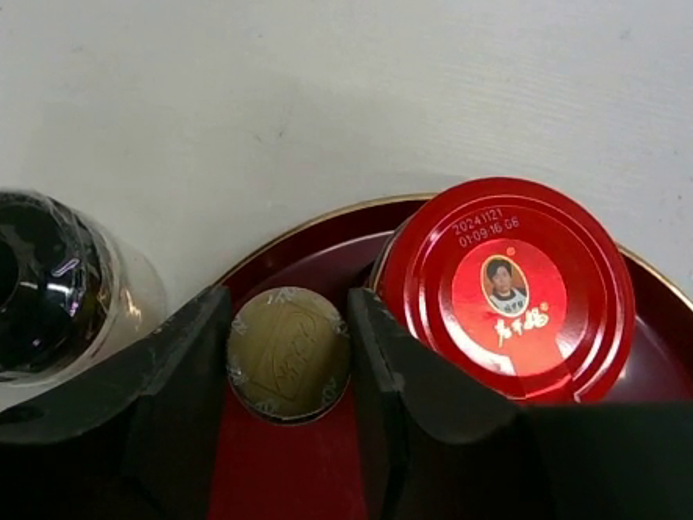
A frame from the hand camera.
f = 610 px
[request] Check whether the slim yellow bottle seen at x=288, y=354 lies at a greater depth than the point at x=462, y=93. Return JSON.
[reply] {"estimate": false}
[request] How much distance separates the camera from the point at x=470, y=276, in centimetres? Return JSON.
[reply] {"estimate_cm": 15.8}
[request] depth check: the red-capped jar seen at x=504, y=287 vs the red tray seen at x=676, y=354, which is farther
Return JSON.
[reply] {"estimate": "red tray"}
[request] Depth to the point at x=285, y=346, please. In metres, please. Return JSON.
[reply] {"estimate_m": 0.134}
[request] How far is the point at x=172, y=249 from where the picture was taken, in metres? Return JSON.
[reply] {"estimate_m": 0.287}
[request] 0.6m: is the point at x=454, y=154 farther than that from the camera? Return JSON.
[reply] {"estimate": false}
